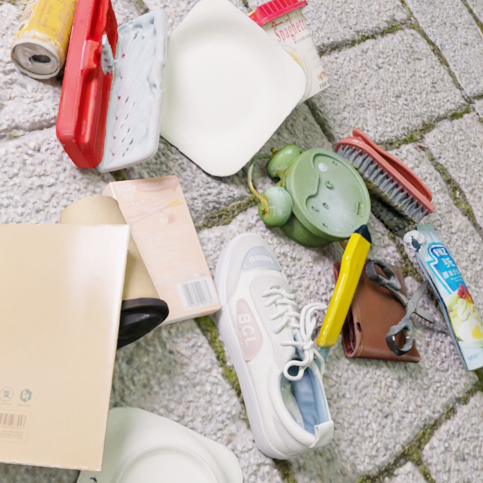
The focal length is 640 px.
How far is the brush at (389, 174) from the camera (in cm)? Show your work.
Edges: (339, 140), (420, 220)
Actual span across the line of sight ≈ 14.9 cm
Span in the image = sqrt((420 - 339)^2 + (220 - 140)^2) = 114 px
Distance from the camera = focal length * actual span / span in the image = 640 * 14.9 / 114 = 83.6 cm
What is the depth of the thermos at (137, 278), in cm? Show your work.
Edges: (82, 198), (145, 335)
Actual span across the line of sight ≈ 14.3 cm
Span in the image = sqrt((145 - 82)^2 + (335 - 198)^2) = 151 px
Distance from the camera = focal length * actual span / span in the image = 640 * 14.3 / 151 = 60.6 cm
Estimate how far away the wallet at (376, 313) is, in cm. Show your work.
Edges: (389, 264), (389, 361)
Actual span across the line of sight ≈ 11.6 cm
Span in the image = 361 - 264 = 97 px
Distance from the camera = focal length * actual span / span in the image = 640 * 11.6 / 97 = 76.5 cm
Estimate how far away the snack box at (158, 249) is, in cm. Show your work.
Edges: (137, 179), (186, 320)
Actual span across the line of sight ≈ 15.7 cm
Span in the image = sqrt((186 - 137)^2 + (320 - 179)^2) = 149 px
Distance from the camera = focal length * actual span / span in the image = 640 * 15.7 / 149 = 67.4 cm
